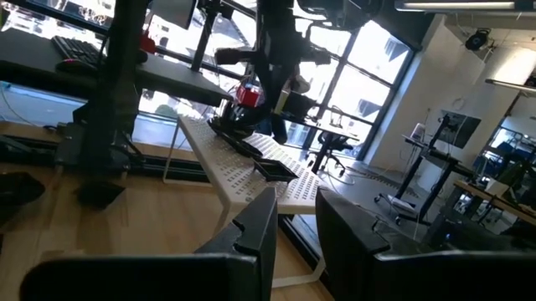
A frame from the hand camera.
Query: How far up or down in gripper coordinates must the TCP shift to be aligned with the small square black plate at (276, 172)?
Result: Down: 0.130 m
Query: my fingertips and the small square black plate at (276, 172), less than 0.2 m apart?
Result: Nope
